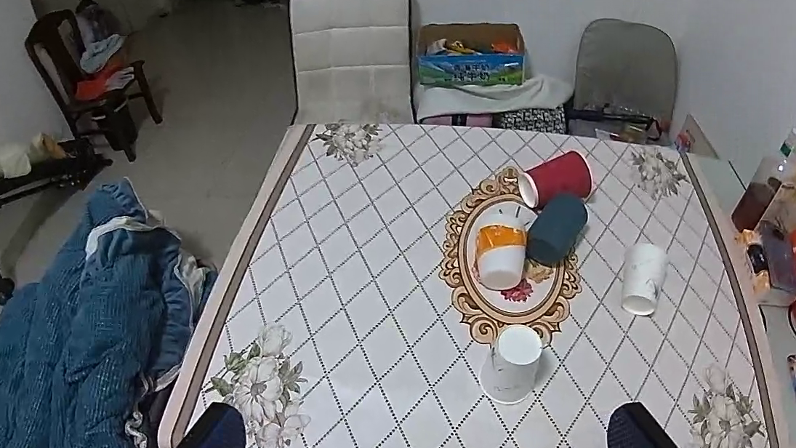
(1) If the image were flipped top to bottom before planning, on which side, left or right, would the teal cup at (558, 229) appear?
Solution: Right
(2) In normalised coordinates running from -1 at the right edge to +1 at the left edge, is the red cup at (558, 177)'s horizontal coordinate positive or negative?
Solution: Negative
